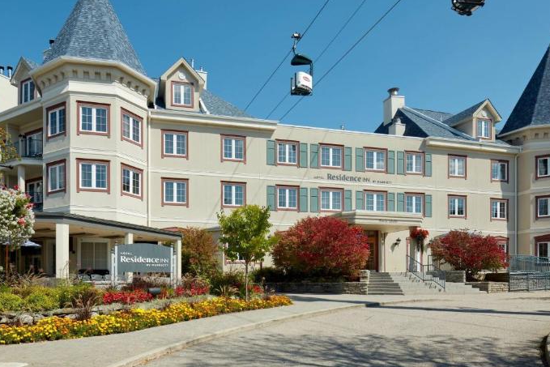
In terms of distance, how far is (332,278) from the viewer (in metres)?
25.7

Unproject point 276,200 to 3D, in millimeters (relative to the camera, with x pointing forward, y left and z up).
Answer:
(30297, -64, -961)

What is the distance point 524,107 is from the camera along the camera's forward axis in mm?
37520

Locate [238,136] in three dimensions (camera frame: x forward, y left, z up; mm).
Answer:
(29679, 2055, 2623)

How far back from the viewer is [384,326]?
1368 cm

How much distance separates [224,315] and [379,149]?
20.5 metres

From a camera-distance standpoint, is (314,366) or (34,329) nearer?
(314,366)

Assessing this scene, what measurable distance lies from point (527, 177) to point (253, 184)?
18.5m

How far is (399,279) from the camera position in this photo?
28.8 m

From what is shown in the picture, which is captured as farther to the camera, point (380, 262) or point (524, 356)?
point (380, 262)

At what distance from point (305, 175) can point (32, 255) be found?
50.6ft

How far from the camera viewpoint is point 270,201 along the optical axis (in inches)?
1185

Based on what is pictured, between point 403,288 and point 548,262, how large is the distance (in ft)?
34.1

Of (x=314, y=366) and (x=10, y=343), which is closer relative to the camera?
(x=314, y=366)

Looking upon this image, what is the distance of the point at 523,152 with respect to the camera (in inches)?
1431

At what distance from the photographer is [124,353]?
30.8ft

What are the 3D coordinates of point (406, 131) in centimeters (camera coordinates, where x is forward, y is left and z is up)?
(3782, -907, 361)

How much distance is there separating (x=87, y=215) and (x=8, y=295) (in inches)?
383

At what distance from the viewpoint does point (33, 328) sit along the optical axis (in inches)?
440

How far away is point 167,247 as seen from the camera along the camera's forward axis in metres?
18.4

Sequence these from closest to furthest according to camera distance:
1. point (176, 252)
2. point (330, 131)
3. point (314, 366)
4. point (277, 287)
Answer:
1. point (314, 366)
2. point (176, 252)
3. point (277, 287)
4. point (330, 131)

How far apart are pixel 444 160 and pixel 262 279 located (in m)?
15.8

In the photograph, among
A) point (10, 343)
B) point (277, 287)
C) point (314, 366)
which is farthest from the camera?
point (277, 287)
